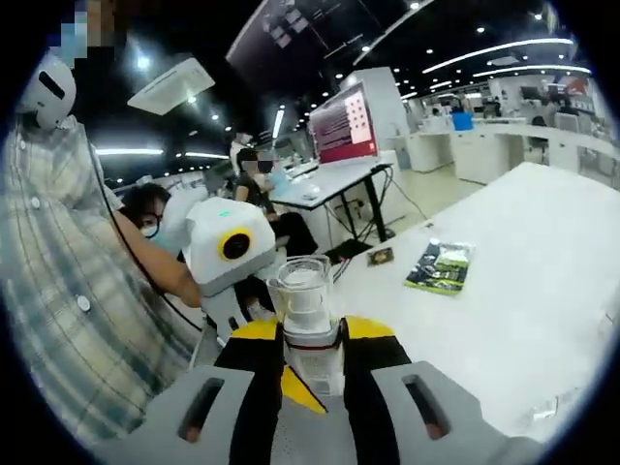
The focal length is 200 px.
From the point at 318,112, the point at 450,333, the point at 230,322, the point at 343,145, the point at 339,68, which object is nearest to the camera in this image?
the point at 230,322

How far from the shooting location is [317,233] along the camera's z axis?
1.93 metres

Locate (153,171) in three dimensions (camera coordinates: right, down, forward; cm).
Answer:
(-389.9, -140.3, 380.9)

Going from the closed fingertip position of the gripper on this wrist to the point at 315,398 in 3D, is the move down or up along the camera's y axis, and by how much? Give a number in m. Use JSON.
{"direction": "down", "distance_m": 0.057}

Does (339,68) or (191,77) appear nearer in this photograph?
(191,77)

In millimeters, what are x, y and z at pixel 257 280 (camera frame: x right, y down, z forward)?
(-47, 45, 170)

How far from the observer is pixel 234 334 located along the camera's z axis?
80 millimetres

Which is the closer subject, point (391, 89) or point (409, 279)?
point (409, 279)

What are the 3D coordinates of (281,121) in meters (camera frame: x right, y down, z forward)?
(-0.717, -2.549, 4.372)

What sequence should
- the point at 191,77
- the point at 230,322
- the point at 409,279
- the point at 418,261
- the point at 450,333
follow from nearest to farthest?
the point at 230,322
the point at 450,333
the point at 409,279
the point at 418,261
the point at 191,77

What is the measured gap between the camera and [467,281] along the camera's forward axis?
276 millimetres

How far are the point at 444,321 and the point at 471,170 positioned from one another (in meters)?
2.88

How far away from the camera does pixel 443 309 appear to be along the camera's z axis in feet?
0.84

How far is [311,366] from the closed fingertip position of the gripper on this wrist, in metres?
0.04

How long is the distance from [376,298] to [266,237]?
267 mm

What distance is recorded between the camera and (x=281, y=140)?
177.69 inches

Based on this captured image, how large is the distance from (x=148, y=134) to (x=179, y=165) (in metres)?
1.42

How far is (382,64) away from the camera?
344.0cm

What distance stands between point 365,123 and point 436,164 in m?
3.51

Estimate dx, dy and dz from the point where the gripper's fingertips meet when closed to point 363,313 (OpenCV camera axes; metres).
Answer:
(0.078, 0.090, 0.195)

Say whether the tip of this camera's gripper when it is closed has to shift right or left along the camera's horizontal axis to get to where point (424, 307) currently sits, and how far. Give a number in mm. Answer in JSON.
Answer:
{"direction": "right", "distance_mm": 172}

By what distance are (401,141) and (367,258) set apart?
4097mm

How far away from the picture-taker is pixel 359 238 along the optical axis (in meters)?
2.00

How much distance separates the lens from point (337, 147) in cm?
64.6

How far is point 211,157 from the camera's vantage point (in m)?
4.26

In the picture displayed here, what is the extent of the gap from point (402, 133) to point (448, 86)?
2.82 meters

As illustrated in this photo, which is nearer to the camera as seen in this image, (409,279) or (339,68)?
(409,279)
